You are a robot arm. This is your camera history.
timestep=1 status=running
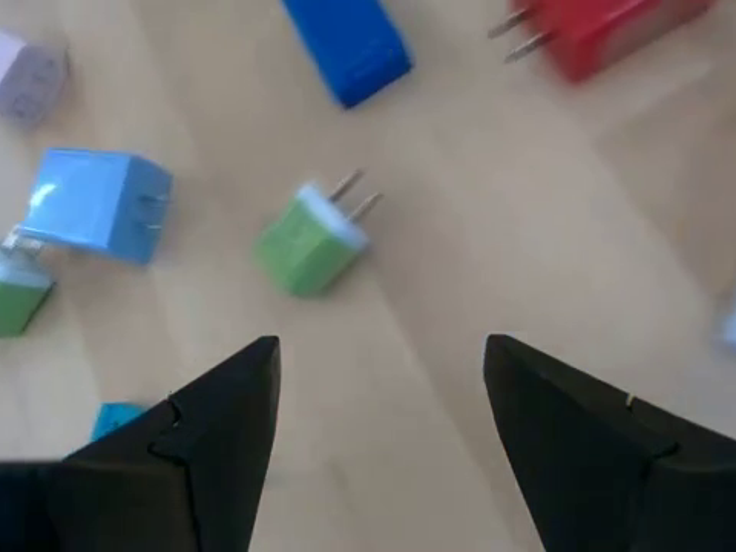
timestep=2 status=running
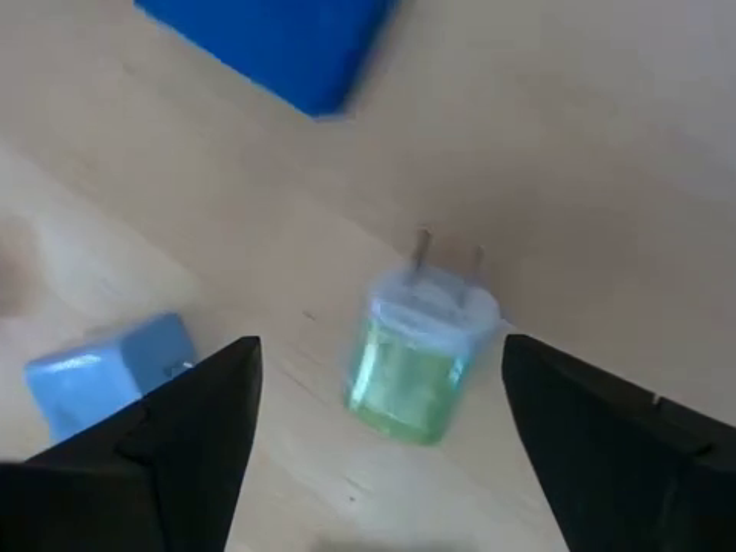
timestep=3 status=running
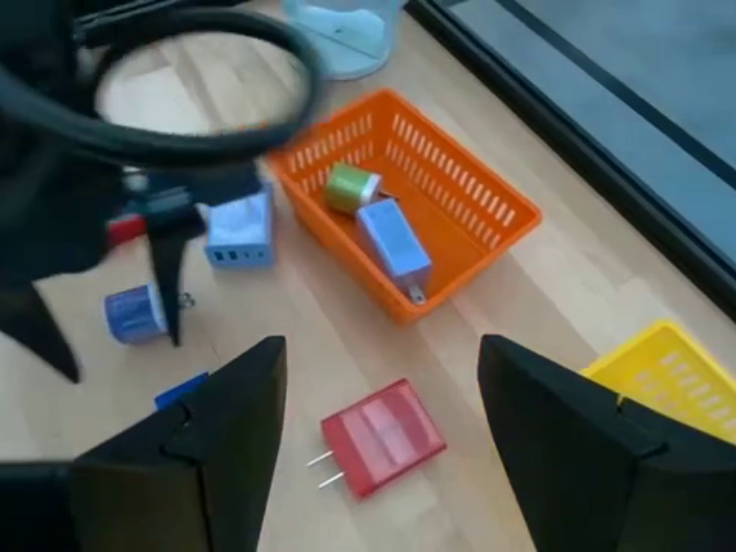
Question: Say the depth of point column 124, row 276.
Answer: About 0.337 m

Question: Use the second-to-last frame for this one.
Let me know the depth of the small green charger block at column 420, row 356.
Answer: About 0.113 m

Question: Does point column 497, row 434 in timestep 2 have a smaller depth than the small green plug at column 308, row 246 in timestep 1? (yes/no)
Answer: Yes

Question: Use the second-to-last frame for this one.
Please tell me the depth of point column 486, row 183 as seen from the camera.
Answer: About 0.124 m

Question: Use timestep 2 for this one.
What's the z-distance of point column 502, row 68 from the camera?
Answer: About 0.115 m

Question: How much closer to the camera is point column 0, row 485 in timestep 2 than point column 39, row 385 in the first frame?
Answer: 0.201 m

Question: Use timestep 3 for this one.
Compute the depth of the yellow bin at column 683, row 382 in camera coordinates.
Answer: About 0.290 m

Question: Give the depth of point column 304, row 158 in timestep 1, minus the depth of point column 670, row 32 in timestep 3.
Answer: -1.746 m

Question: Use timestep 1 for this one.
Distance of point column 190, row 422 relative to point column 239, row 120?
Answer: About 0.192 m

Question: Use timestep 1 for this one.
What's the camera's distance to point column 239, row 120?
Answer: About 0.230 m

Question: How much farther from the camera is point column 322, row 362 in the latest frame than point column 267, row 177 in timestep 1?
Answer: 0.098 m

